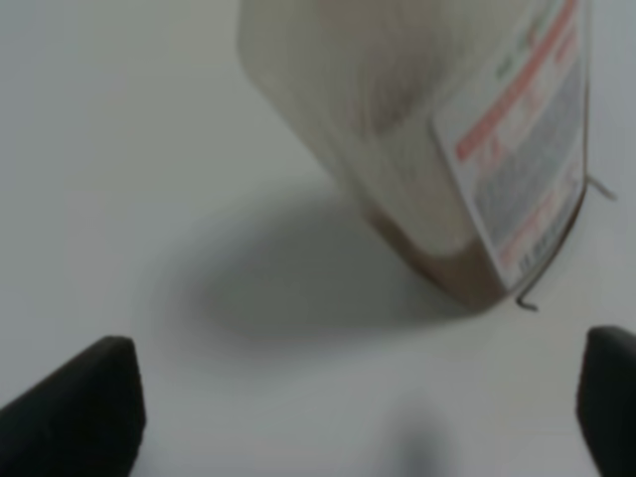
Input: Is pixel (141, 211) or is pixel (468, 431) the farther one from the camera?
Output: pixel (141, 211)
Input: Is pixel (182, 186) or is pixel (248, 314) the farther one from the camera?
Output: pixel (182, 186)
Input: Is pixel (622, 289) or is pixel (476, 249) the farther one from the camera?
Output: pixel (622, 289)
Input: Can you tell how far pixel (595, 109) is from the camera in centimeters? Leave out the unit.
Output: 17.3
